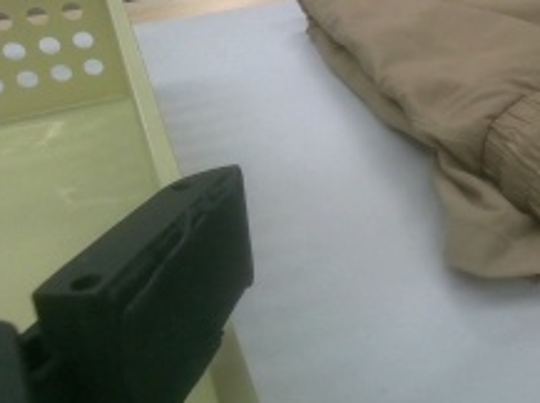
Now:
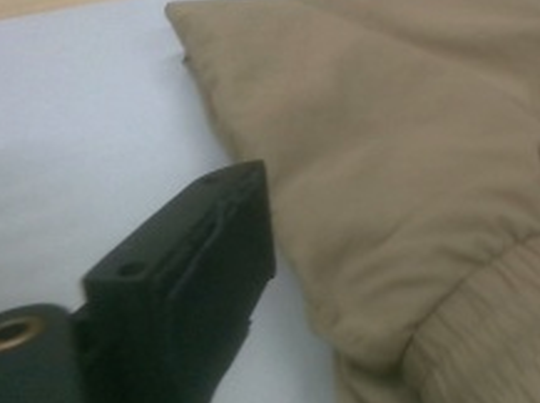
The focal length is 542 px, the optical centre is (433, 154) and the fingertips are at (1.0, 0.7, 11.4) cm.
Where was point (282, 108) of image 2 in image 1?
[385, 30]
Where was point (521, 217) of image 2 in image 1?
out of view
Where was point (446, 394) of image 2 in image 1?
[517, 151]
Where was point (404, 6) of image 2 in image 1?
out of view
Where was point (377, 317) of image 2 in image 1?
[464, 116]
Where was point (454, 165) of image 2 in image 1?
[512, 56]
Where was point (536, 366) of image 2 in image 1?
out of view
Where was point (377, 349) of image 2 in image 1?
[466, 134]
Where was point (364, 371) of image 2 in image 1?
[457, 161]
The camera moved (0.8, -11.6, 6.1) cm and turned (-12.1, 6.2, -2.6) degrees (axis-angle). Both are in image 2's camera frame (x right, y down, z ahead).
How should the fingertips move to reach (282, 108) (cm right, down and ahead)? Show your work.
Same point in image 1: (385, 30)
Lens distortion: small
Corrected for the turn = (385, 30) rotated by (12.1, -6.2, 2.6) degrees = (328, -106)
Shift in y = -106 − 108 = -214 px
Pixels from centre = -106 − 154 = -260 px
Depth = (focal length × move down − pixels from centre × move ahead) / shift = (542 × (-11.6) − (-260) × 6.1) / (-214) = (-6287.2 − (-1586)) / (-214) = -4701.2 / (-214) = 22.0 cm
Right of the camera = (x − centre x) × depth / focal length = (282 − 433) × 22.0 / 542 = -6.1 cm
Down from the camera = (y − centre y) × depth / focal length = (108 − 154) × 22.0 / 542 = -1.9 cm
Offset = (right, down, depth) − fingertips = (-6.1, -1.9, 22.0) − (1.0, 0.7, 11.4) = (-7.1, -2.6, 10.6) cm
Between the fingers? no
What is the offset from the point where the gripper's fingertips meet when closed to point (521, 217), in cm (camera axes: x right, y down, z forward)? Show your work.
Same point in image 1: out of view, so can't triangulate
Depth by eye ≈ 19.8 cm
Right of the camera = (x − centre x) × depth / focal length = (521 − 433) × 19.8 / 542 = 3.2 cm
Down from the camera = (y − centre y) × depth / focal length = (217 − 154) × 19.8 / 542 = 2.3 cm
Offset = (right, down, depth) − fingertips = (3.2, 2.3, 19.8) − (1.0, 0.7, 11.4) = (2.2, 1.6, 8.4) cm
Between the fingers? no
